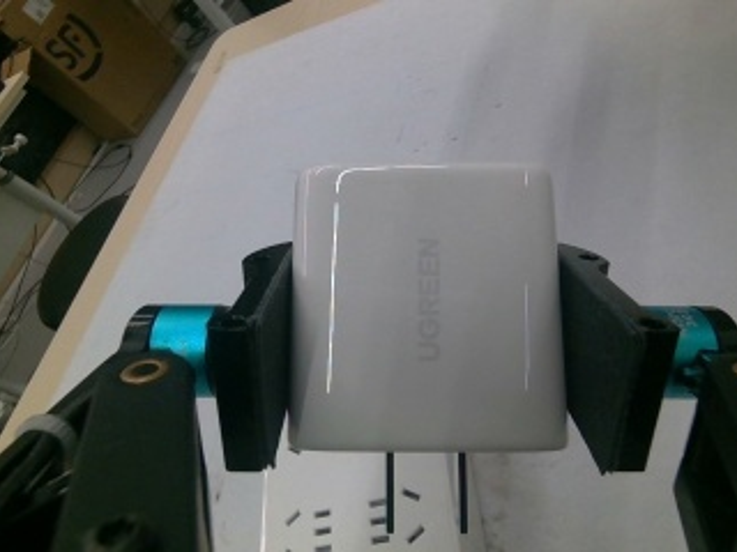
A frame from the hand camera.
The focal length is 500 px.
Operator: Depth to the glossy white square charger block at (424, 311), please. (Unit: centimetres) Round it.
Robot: 8 centimetres
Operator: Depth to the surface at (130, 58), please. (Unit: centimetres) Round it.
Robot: 234 centimetres
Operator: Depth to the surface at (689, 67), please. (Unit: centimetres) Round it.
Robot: 26 centimetres
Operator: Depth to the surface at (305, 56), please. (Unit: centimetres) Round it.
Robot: 47 centimetres
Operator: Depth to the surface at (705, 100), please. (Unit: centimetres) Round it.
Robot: 24 centimetres
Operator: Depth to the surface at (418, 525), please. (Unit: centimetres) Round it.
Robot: 18 centimetres
